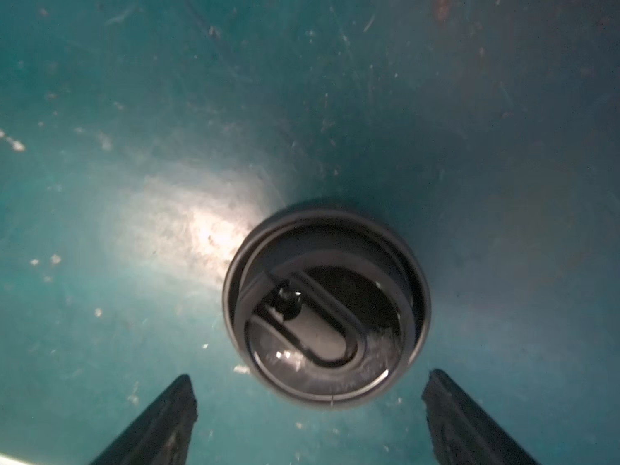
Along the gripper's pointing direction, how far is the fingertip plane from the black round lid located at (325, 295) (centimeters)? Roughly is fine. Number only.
2

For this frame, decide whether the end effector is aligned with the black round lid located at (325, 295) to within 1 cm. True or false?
false

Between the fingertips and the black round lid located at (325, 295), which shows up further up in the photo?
the black round lid located at (325, 295)

